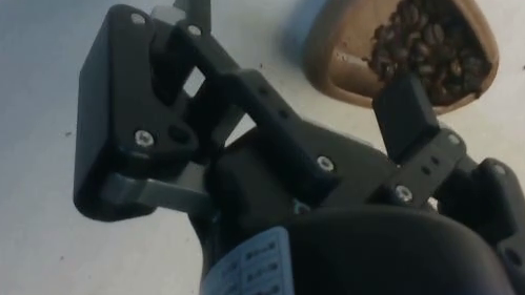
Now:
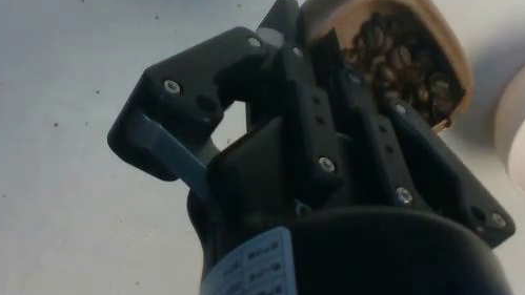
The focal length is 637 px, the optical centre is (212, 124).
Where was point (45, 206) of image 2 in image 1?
[103, 272]
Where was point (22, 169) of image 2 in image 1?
[82, 231]
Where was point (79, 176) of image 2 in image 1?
[146, 242]
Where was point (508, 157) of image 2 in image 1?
out of view
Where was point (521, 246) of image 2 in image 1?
out of view
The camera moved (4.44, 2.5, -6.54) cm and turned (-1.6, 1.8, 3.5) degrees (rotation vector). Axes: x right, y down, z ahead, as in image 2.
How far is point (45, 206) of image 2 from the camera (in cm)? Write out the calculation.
Match in image 1: (103, 272)
Lens distortion: small
Corrected for the turn = (103, 272) rotated by (1.6, -1.8, -3.5) degrees = (92, 261)
Disparity in y = 261 − 206 = 55 px
Pixels from centre = 261 − 124 = 137 px
Depth = (focal length × move down − pixels from centre × move ahead) ÷ disparity = (637 × 2.5 − 137 × (-6.54)) ÷ 55 = (1592.5 − (-895.98)) ÷ 55 = 2488.48 ÷ 55 = 45.2 cm
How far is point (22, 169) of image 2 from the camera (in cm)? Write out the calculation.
Match in image 1: (82, 231)
Lens distortion: small
Corrected for the turn = (82, 231) rotated by (1.6, -1.8, -3.5) degrees = (68, 222)
Disparity in y = 222 − 169 = 53 px
Pixels from centre = 222 − 124 = 98 px
Depth = (focal length × move down − pixels from centre × move ahead) ÷ disparity = (637 × 2.5 − 98 × (-6.54)) ÷ 53 = (1592.5 − (-640.92)) ÷ 53 = 2233.42 ÷ 53 = 42.1 cm
